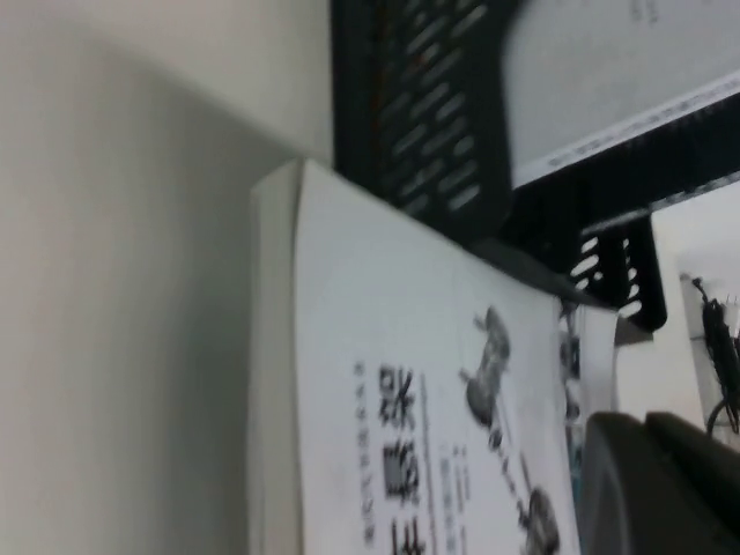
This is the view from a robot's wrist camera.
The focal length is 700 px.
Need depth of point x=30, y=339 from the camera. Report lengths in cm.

23.5

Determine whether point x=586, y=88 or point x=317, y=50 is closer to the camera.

point x=586, y=88

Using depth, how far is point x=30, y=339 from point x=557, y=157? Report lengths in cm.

23.3

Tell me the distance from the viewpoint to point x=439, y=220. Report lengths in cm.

34.3

